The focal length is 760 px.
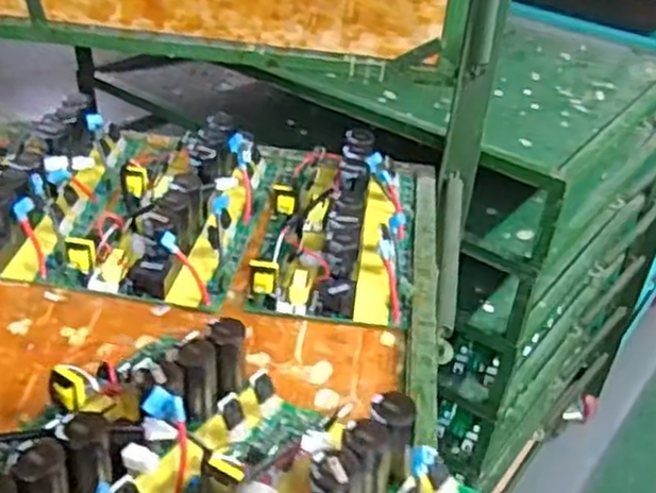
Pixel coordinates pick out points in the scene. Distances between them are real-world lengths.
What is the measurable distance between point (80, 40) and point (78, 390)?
1.427ft

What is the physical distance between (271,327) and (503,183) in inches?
19.33

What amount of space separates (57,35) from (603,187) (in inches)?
30.07

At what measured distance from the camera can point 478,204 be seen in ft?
3.27

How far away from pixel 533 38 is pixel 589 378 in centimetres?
71.9

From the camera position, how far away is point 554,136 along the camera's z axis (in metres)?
0.95

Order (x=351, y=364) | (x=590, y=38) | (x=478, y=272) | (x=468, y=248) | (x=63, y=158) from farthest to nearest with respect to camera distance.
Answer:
(x=590, y=38) > (x=478, y=272) > (x=468, y=248) > (x=63, y=158) > (x=351, y=364)

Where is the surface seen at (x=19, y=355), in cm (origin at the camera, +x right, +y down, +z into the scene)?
(-23.1, 8.2, 58.1)

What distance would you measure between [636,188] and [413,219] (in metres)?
0.54

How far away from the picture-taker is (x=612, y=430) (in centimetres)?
170.5

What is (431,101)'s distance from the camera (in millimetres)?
1021

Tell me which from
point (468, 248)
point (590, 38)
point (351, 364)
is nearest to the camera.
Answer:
point (351, 364)

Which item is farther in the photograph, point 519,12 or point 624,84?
point 519,12

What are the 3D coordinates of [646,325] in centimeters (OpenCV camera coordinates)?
(86.2, 21.4, 203.7)

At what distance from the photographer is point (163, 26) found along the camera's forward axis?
2.538 feet

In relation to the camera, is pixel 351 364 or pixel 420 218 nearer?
pixel 351 364

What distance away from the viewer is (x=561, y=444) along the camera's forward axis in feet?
5.42

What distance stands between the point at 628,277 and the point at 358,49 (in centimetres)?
88.7

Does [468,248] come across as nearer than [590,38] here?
Yes

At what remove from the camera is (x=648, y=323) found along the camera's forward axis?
80.53 inches

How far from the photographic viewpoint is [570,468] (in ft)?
5.26

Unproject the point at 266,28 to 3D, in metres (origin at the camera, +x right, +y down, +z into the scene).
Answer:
(-0.061, -0.217, 0.759)

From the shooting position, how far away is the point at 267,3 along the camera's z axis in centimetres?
74.1
